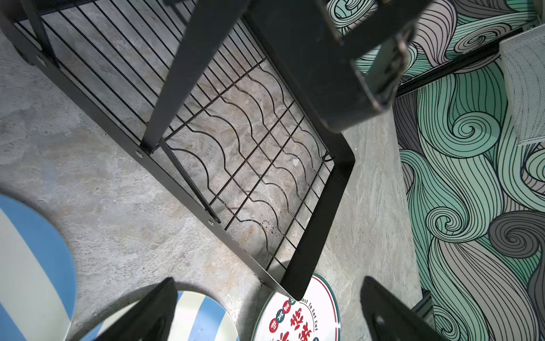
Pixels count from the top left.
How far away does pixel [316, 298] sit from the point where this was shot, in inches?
14 in.
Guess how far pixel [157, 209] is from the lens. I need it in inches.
9 in.
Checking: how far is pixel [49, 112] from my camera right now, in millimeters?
189 mm.
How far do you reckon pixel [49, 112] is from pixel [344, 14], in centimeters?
60 cm.
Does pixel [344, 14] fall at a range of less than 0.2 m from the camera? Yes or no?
No.
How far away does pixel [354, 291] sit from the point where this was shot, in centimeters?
43 cm.
